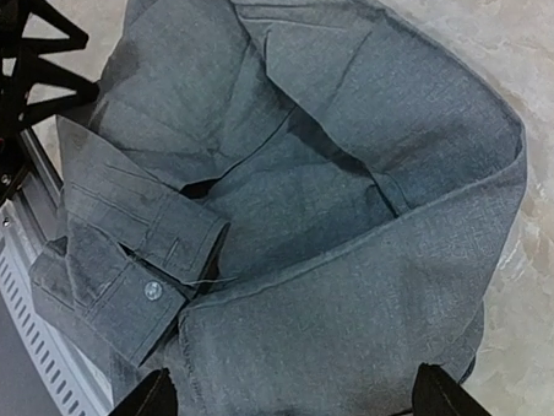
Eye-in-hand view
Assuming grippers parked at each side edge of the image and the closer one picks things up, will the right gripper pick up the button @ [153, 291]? no
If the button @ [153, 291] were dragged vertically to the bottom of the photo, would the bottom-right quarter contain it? no
